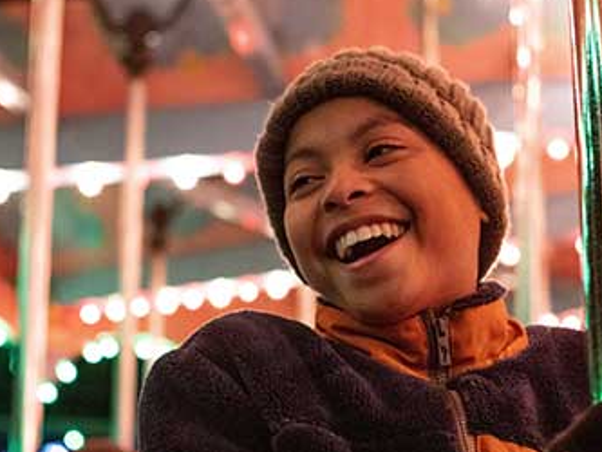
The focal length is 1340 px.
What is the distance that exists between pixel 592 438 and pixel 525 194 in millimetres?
3220

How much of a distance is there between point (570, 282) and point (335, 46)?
3720 millimetres

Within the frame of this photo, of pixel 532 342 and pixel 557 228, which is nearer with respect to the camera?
pixel 532 342

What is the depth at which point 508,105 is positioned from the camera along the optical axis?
570 centimetres

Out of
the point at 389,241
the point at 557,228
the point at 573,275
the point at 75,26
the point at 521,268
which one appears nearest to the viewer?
the point at 389,241

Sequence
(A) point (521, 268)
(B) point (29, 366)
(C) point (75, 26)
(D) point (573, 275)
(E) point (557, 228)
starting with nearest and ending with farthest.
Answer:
(B) point (29, 366) < (A) point (521, 268) < (C) point (75, 26) < (E) point (557, 228) < (D) point (573, 275)

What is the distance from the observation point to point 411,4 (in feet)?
16.6

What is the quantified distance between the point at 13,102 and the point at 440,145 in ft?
15.8

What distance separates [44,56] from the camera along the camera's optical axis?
327cm

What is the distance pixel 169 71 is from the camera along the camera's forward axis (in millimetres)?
5733

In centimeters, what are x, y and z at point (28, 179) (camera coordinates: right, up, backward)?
(-63, 11, -316)

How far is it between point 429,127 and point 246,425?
0.32m

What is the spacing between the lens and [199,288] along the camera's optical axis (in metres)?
8.13

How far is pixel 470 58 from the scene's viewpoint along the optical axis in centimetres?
556

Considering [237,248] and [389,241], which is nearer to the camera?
[389,241]

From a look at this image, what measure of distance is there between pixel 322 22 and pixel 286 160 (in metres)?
4.19

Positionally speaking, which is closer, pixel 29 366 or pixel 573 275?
pixel 29 366

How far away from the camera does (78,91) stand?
19.0 feet

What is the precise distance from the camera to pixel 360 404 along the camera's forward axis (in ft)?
3.24

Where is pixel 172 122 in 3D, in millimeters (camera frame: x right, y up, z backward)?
(-569, 461, -6054)

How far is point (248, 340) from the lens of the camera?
1.02m

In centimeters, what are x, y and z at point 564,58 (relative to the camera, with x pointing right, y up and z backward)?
(112, 71, -565)

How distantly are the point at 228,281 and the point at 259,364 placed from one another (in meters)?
7.04
